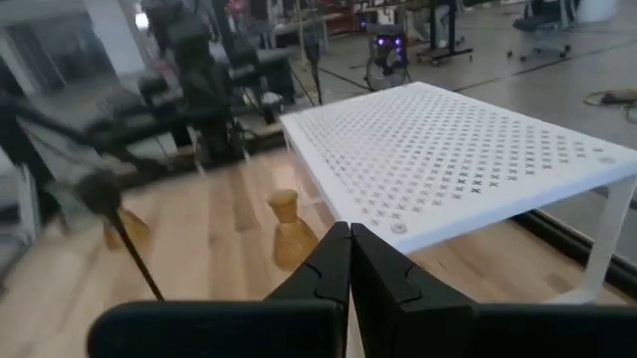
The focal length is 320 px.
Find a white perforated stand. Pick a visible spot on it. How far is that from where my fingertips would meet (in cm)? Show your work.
Where the fingertips would meet: at (350, 235), depth ≈ 10.9 cm
White perforated stand: at (430, 163), depth ≈ 27.4 cm
Ahead = object depth − fingertip depth = 27.4 − 10.9 = 16.5 cm
Right of the fingertips ≈ 8.4 cm
Down from the fingertips ≈ -3.3 cm
Distance = √(ahead² + right² + down²) = √(16.5² + 8.4² + (-3.3)²) = 18.8 cm
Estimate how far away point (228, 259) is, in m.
0.451
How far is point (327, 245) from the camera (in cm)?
8.5
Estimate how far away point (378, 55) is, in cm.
352.0
